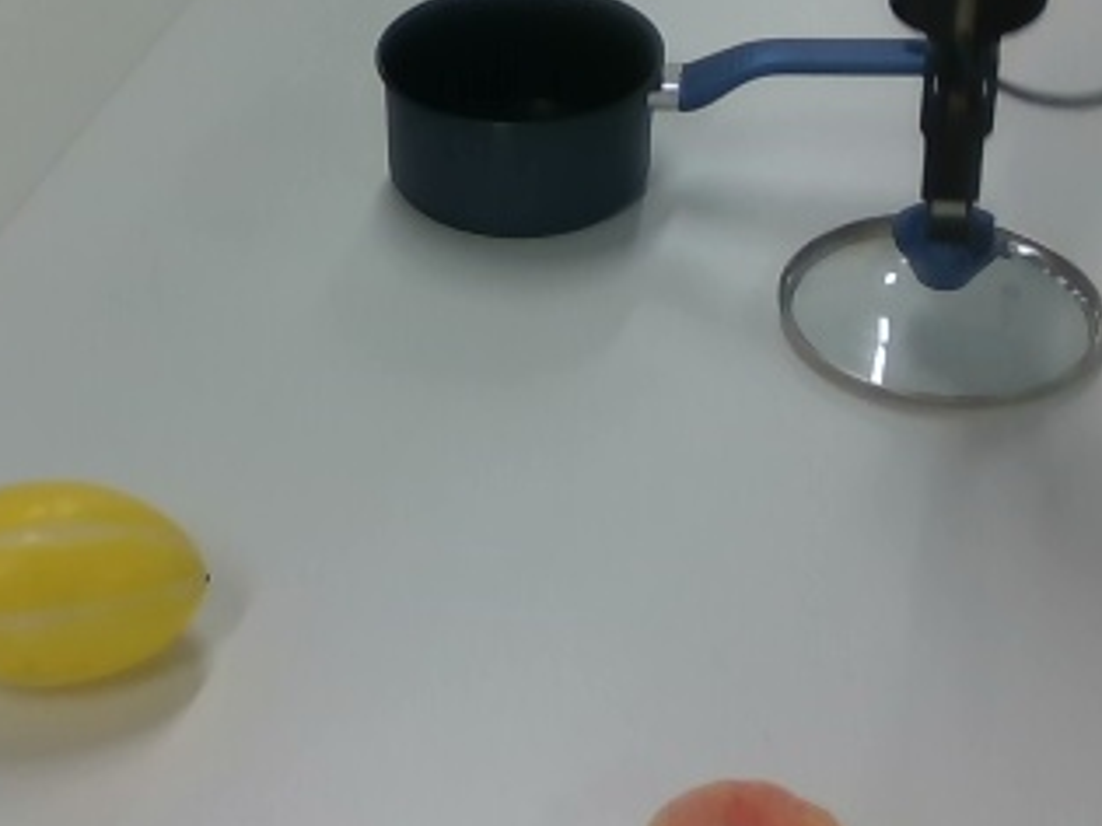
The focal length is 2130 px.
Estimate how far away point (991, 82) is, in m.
1.046
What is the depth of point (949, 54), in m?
1.025
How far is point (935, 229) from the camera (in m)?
1.075
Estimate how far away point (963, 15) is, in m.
1.008
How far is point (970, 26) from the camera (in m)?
1.011
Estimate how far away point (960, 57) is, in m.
1.024
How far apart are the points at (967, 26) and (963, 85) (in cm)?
3.0
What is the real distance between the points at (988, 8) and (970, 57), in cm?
2.8
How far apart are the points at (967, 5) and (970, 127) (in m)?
0.058
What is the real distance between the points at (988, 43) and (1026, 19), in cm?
2.1
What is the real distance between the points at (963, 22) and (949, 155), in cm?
6.4
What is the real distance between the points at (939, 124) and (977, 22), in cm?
5.1
